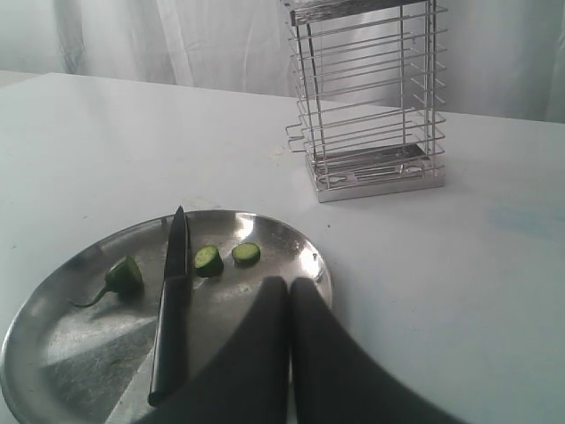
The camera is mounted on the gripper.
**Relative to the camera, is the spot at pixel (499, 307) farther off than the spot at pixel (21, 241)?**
No.

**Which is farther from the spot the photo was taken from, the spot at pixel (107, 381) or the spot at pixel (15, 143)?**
spot at pixel (15, 143)

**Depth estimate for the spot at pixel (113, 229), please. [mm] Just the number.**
505

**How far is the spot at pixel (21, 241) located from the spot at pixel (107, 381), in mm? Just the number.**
252

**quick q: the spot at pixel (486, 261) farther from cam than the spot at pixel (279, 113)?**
No.

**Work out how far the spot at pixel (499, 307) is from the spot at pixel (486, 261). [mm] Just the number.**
59

